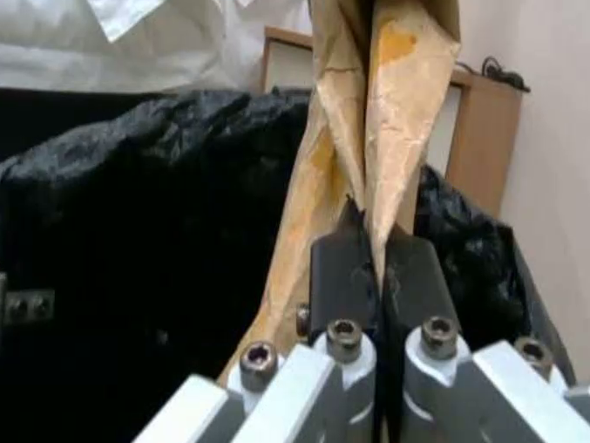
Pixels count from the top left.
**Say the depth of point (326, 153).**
155 mm

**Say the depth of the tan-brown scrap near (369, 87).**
138 mm

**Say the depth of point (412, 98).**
131 mm

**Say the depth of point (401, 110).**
129 mm

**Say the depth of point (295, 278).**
148 mm

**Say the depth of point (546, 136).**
799 mm

